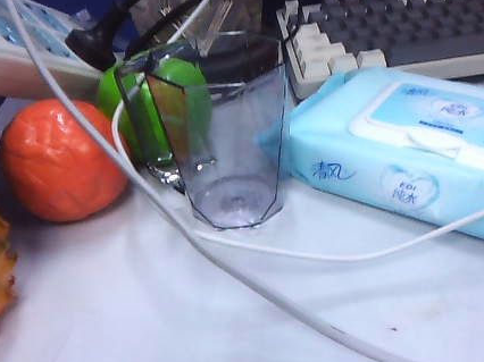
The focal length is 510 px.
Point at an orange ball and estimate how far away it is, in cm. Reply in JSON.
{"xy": [64, 177], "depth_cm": 31.0}
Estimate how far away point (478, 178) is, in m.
0.287
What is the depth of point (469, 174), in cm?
29.0
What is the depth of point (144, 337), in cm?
26.7
